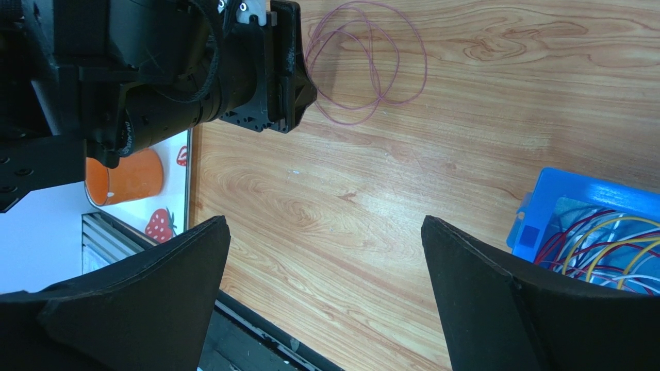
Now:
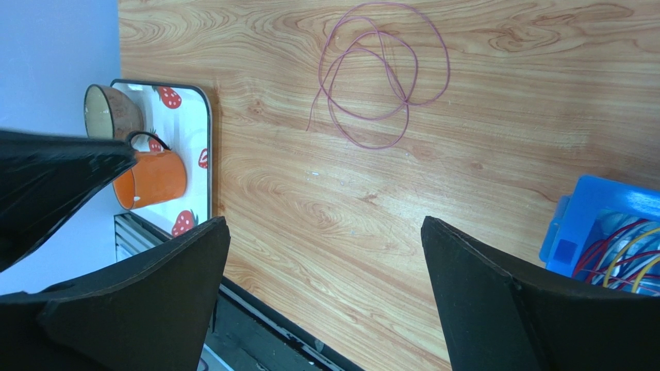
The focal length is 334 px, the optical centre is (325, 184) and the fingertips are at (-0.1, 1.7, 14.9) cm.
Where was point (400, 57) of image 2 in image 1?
[381, 61]
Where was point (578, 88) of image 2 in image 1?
[542, 96]
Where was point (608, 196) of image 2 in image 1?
[568, 186]
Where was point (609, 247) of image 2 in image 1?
[567, 241]
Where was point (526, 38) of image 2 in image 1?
[496, 49]
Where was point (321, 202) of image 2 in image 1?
[301, 200]
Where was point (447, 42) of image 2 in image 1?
[427, 49]
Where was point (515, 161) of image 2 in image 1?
[485, 161]
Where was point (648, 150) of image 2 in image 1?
[600, 153]
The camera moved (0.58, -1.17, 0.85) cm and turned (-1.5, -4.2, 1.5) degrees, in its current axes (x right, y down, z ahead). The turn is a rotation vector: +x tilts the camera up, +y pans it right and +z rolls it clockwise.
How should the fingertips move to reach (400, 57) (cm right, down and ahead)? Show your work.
In image 1: (381, 61)
Lens distortion: small, but there's too little parallax to triangulate reliably
Depth ≈ 30.4 cm
Right of the camera ≈ 6.9 cm
Down from the camera ≈ -11.7 cm
From the fingertips = (right, down, depth) − fingertips = (6.9, -11.7, 30.4) − (-0.1, 1.7, 14.9) = (7.0, -13.4, 15.5) cm
If I closed now, would that point be between the fingertips? no
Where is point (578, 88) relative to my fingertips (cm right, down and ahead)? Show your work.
In image 1: (542, 96)
Lens distortion: small
Without the rotation = (542, 96) rotated by (1.5, 4.2, -1.5) degrees = (578, 75)
Disparity in y = 75 − 88 = -13 px
Pixels from centre = 75 − 184 = -109 px
Depth = (focal length × move down − pixels from centre × move ahead) ÷ disparity = (334 × (-1.17) − (-109) × 0.85) ÷ (-13) = (-390.78 − (-92.65)) ÷ (-13) = -298.13 ÷ (-13) = 22.9 cm
Right of the camera ≈ 17.6 cm
Down from the camera ≈ -6.7 cm
From the fingertips = (right, down, depth) − fingertips = (17.6, -6.7, 22.9) − (-0.1, 1.7, 14.9) = (17.7, -8.4, 8.0) cm
If I closed now, would that point be between the fingertips? no
